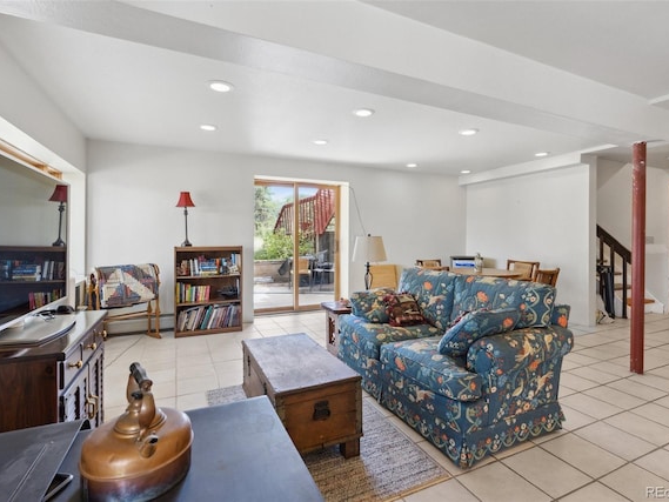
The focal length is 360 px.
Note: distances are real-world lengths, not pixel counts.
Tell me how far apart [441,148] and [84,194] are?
4.49m

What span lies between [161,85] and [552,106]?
2895 mm

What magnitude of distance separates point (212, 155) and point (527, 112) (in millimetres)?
4035

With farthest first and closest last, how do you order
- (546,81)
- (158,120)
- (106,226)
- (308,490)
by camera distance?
(106,226) > (158,120) > (546,81) > (308,490)

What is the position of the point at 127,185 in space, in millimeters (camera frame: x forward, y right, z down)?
(4674, -2622, -837)

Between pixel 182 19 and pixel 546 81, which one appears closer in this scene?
pixel 182 19

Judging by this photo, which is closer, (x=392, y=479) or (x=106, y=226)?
(x=392, y=479)

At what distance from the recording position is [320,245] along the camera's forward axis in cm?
625

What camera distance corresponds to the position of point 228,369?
11.4ft

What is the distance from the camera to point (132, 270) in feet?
14.2

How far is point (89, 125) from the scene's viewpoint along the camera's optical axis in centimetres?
391

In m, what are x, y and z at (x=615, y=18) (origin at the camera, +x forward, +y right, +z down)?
(1.91, 1.52, -1.26)

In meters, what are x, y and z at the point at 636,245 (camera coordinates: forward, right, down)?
(3.26, 2.81, -0.05)

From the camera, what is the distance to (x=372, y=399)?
2762 millimetres

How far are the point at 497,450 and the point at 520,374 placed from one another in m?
0.46

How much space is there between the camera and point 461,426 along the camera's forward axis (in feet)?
6.28

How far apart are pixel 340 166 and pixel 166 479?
5.43 meters

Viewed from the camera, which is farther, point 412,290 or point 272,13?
point 412,290

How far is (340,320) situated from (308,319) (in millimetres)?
2339

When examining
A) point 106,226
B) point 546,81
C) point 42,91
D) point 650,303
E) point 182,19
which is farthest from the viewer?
point 650,303

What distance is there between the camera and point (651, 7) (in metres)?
1.82

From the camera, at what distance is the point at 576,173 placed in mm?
5058

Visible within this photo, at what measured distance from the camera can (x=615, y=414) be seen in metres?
2.51
